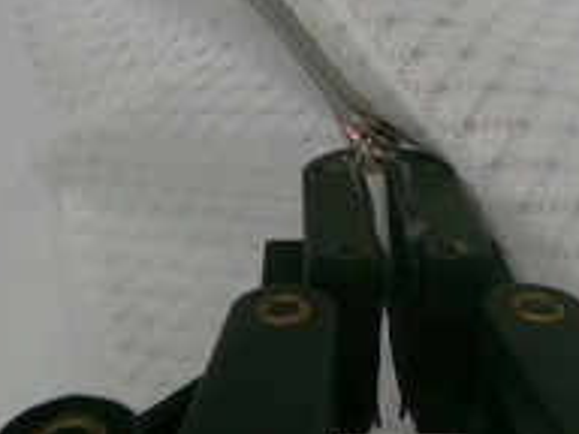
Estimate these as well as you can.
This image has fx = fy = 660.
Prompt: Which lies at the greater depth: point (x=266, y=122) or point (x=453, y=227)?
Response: point (x=266, y=122)

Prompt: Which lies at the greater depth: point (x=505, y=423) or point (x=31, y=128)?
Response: point (x=31, y=128)

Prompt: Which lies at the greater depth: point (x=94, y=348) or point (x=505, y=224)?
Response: point (x=94, y=348)

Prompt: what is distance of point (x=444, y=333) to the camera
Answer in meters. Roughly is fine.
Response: about 0.08 m

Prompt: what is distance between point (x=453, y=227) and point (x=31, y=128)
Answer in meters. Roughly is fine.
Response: about 0.13 m

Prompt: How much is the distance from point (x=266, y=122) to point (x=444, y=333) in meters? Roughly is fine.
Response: about 0.07 m

